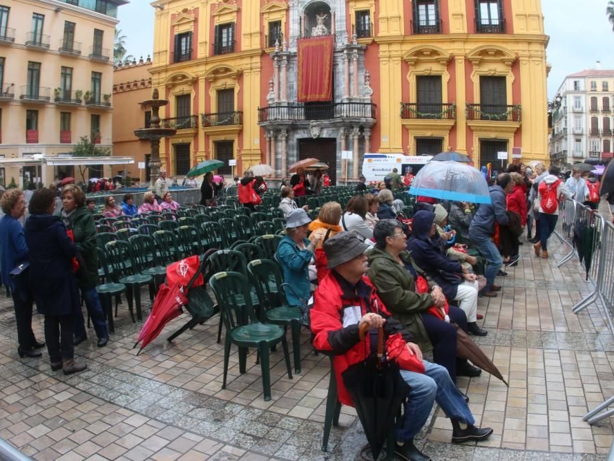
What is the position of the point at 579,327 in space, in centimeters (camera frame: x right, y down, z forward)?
(316, 113, 598)

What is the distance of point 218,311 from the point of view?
593 cm

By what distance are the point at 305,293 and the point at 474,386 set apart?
5.71 feet

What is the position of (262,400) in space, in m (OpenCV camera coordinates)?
(-0.37, 1.43, 4.30)

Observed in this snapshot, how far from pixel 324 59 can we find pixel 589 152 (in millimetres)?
60838

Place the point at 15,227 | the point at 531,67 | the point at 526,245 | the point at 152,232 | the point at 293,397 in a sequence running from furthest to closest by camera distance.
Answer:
the point at 531,67 → the point at 526,245 → the point at 152,232 → the point at 15,227 → the point at 293,397

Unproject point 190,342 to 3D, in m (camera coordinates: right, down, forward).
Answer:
(-1.31, 1.26, 5.76)

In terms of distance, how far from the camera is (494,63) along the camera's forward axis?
26.5 metres

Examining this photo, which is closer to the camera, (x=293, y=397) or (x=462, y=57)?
(x=293, y=397)

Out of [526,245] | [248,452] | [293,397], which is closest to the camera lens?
[248,452]

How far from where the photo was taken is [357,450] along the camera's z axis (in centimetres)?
352

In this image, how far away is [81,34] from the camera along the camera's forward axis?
3599 centimetres

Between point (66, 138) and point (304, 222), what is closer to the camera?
point (304, 222)

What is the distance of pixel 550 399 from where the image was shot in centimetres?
423

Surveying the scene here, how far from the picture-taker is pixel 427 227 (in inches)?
202

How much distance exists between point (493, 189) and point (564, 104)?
274 ft

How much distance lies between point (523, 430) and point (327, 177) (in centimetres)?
2308

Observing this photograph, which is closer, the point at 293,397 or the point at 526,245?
the point at 293,397

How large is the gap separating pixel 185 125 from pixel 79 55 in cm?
1016

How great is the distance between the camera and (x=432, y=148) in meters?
27.4

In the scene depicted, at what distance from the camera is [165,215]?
10371 millimetres

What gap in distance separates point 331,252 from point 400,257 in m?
1.43

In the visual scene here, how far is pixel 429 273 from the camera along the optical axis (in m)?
5.35
